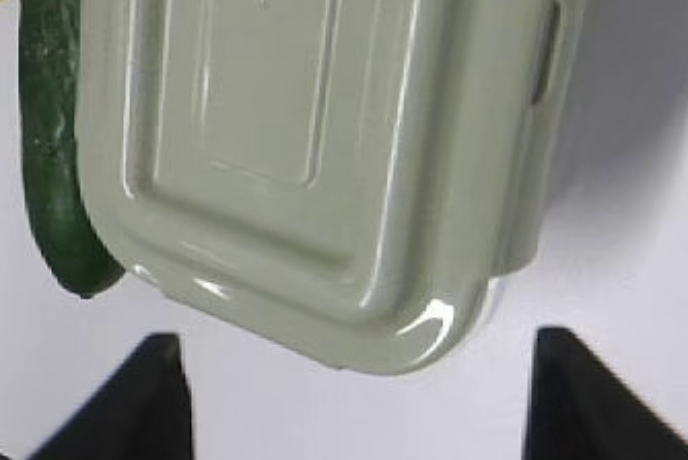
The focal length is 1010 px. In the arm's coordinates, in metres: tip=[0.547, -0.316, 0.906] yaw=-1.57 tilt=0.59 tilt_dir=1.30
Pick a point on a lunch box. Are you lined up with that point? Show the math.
Lunch box: at (324, 42)
Spot straight below the gripper: (638, 175)
Gap right in the picture ≈ -0.042 m
Gap up in the picture ≈ 0.033 m
Picture right, in the arm's axes = (cos(yaw), sin(yaw)) = (cos(-1.57), sin(-1.57)) = (0.001, -1.000)
Picture up, in the arm's axes = (-sin(yaw), cos(yaw)) = (1.000, 0.001)
Move = gap right × picture right + gap up × picture up = -0.042 × (0.001, -1.000) + 0.033 × (1.000, 0.001) = (0.033, 0.042) m
New position = tip + move = (0.547, -0.316) + (0.033, 0.042) = (0.580, -0.274) m
Length of the move = √(0.033² + 0.042²) = 0.053 m
Lined up (within 0.02 m)? 0.053 ≥ 0.02, so no
